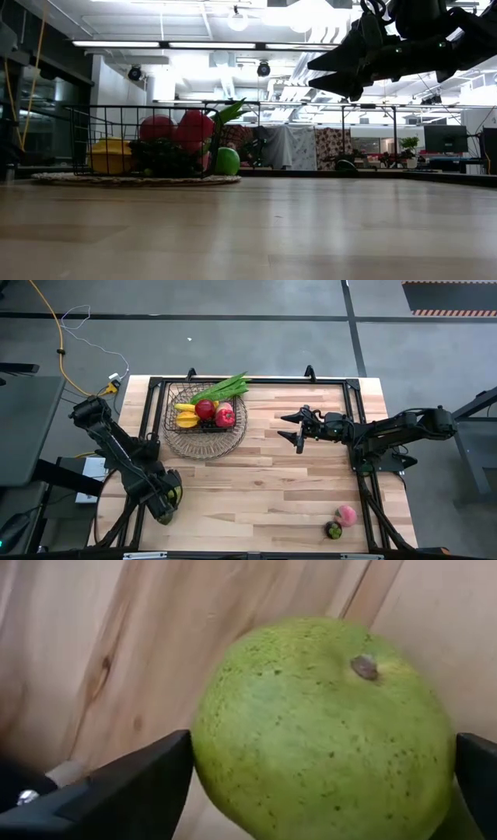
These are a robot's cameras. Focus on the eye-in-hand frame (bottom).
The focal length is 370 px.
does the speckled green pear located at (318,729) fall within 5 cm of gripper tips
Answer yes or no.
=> Yes.
